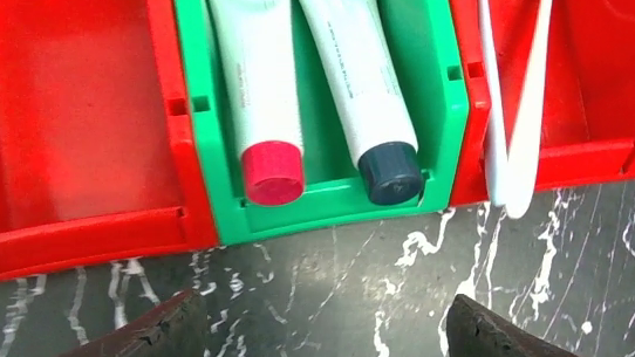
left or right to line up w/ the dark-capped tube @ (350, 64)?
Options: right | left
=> right
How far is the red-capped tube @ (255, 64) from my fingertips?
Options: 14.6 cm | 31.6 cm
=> 14.6 cm
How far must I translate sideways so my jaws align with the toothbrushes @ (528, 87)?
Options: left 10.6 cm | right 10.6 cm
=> right 10.6 cm
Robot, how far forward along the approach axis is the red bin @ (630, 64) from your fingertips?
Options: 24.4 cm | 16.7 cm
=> 16.7 cm
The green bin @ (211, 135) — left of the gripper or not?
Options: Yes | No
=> Yes
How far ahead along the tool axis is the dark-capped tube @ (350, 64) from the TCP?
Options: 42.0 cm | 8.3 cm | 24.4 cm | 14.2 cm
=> 14.2 cm
